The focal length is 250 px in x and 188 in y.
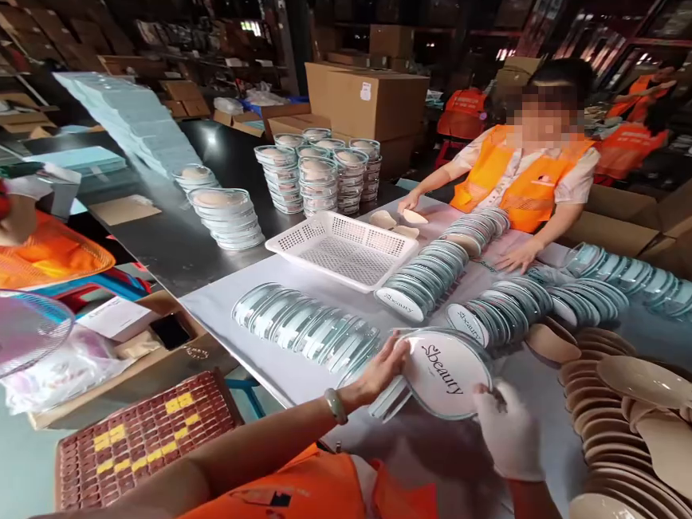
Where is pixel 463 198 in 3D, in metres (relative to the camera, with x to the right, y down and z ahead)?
(0.527, -0.363, 1.065)

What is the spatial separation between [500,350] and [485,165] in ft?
2.80

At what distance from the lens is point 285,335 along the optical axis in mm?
609

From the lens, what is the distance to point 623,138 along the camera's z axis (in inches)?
76.73

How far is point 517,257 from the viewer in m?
0.81

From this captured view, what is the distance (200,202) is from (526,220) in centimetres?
120.6

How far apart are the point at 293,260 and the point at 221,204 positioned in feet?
1.04

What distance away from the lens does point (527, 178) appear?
821 millimetres

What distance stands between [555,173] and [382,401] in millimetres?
1015

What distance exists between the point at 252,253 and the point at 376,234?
0.52 m

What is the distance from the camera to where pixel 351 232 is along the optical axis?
0.97m

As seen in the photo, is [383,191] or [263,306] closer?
[263,306]

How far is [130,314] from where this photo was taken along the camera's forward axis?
1.03 metres

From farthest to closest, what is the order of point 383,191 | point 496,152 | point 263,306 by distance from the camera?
point 383,191
point 496,152
point 263,306

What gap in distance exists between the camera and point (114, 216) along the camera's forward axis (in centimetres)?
120.3

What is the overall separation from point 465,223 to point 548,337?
0.56 m

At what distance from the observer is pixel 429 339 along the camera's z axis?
390 mm

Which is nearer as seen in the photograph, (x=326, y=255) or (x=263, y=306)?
(x=263, y=306)

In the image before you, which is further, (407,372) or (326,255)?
(326,255)

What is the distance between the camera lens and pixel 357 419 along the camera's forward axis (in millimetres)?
542

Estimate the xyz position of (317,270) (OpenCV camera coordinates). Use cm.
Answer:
(-9.0, 4.9, 86.2)

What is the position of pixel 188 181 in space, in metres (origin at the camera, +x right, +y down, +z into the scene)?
(-0.661, -0.441, 1.167)

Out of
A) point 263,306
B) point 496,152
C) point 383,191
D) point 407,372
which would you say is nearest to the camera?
point 407,372
